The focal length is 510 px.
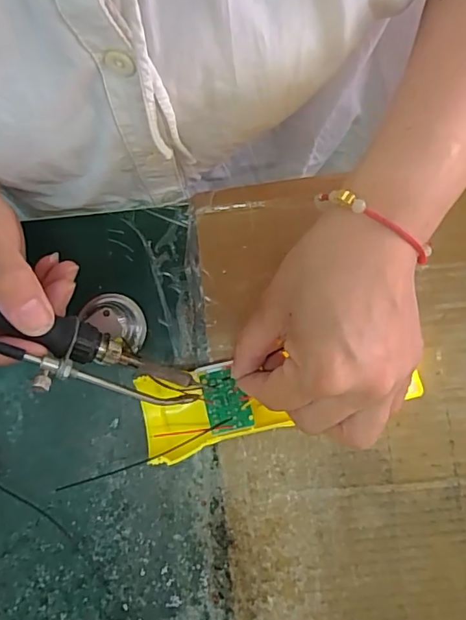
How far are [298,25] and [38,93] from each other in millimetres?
117

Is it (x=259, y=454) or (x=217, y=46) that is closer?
(x=217, y=46)

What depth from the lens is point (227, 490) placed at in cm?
30.8

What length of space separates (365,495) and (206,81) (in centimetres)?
24.5

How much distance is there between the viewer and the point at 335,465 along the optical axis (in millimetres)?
312

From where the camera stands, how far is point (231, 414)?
0.290 meters

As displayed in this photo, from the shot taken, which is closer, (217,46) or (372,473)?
(217,46)

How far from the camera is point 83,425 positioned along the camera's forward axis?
0.313m

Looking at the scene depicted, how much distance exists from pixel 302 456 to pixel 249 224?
0.480ft

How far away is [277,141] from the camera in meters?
0.353

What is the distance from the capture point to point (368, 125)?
40.9 cm

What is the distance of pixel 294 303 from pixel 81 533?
196mm

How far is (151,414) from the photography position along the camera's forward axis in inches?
12.30

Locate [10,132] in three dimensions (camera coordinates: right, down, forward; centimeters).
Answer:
(-10.5, -8.4, 23.2)

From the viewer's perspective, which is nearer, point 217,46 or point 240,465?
point 217,46

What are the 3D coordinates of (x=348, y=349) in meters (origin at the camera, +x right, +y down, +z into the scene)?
(0.047, 0.015, 0.216)

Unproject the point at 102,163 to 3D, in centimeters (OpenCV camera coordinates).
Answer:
(-7.1, -8.0, 26.9)

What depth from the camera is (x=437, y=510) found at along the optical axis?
311 millimetres

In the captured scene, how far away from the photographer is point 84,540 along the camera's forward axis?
30.5 centimetres

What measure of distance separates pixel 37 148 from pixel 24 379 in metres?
0.147

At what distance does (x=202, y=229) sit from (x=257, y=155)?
0.080 m
